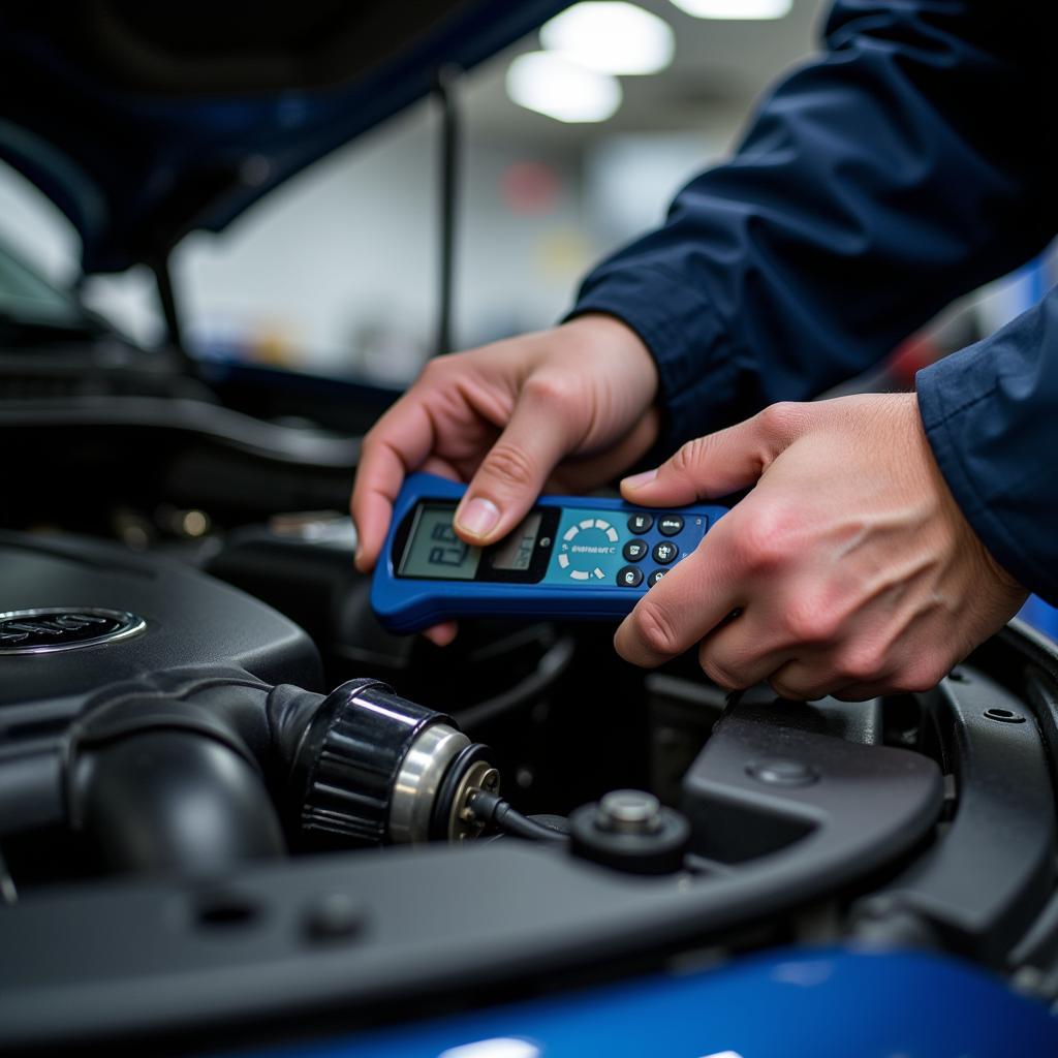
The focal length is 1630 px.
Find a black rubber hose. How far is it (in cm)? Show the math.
Pixel: (173, 805)
Opposite edges: (73, 786), (278, 822)
Size in pixels = √((278 - 73)² + (822 - 786)²) = 208 px
Real size ≈ 8.0 cm
Distance = focal length · real size / size in pixels = 1630 · 8.0 / 208 = 62.7 cm
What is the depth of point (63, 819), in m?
0.647
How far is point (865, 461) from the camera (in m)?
0.760
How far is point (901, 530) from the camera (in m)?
0.752
